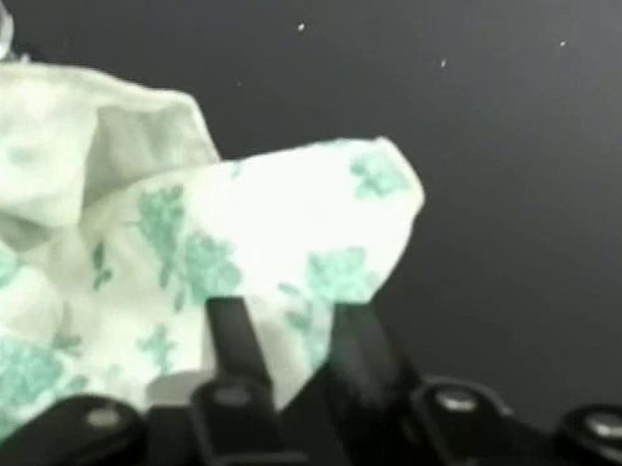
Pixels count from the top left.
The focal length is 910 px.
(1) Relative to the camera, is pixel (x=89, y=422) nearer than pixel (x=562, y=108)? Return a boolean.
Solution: true
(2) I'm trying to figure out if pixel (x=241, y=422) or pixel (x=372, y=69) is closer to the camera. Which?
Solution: pixel (x=241, y=422)
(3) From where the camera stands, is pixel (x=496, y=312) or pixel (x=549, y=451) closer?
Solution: pixel (x=549, y=451)
